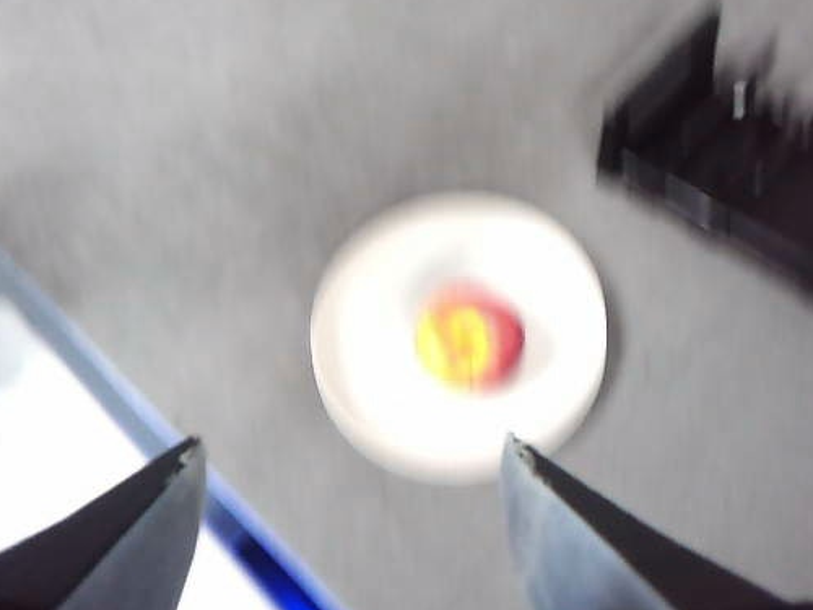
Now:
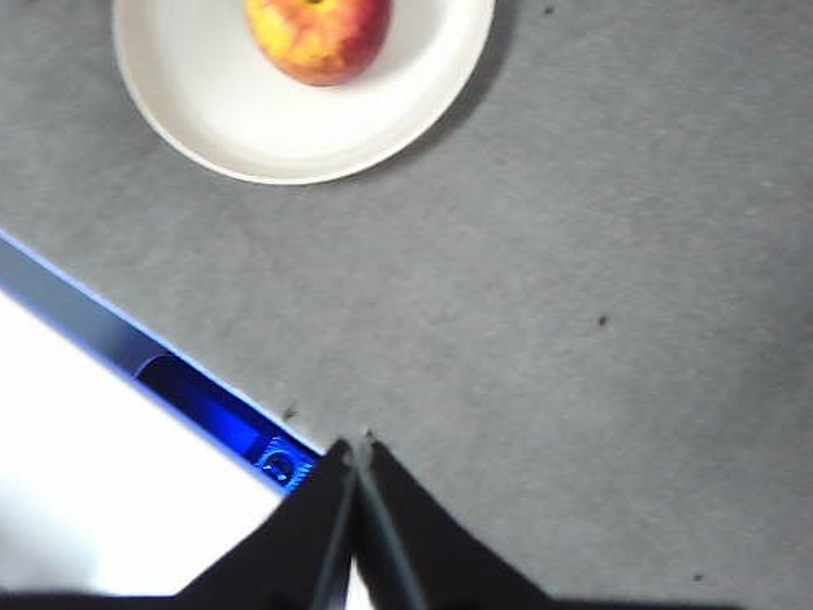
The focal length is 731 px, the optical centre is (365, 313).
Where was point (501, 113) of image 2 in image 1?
[599, 437]
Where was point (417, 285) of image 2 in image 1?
[515, 568]
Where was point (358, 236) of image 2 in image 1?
[472, 516]
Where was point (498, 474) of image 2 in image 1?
out of view
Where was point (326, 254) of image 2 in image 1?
[443, 526]
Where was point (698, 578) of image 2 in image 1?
out of view
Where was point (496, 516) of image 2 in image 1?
out of view
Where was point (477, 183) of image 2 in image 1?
hidden
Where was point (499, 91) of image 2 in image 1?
[599, 419]
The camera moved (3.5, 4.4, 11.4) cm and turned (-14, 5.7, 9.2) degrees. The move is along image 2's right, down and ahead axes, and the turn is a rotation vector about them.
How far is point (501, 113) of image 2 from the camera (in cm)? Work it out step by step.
In image 1: (599, 437)
Lens distortion: small
Corrected for the turn = (599, 437) rotated by (14, -5.7, -9.2) degrees = (522, 225)
Shift in y = 225 - 113 = 112 px
Pixels from centre = 225 - 313 = -88 px
Depth = (focal length · move down - pixels from centre · move ahead) / shift = (731 · 4.4 - (-88) · 11.4) / 112 = (3216.4 - (-1003.2)) / 112 = 4219.6 / 112 = 37.7 cm
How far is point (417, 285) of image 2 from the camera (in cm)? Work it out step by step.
In image 1: (515, 568)
Lens distortion: small
Corrected for the turn = (515, 568) rotated by (14, -5.7, -9.2) degrees = (457, 359)
Shift in y = 359 - 285 = 74 px
Pixels from centre = 359 - 313 = 46 px
Depth = (focal length · move down - pixels from centre · move ahead) / shift = (731 · 4.4 - 46 · 11.4) / 74 = (3216.4 - 524.4) / 74 = 2692 / 74 = 36.4 cm
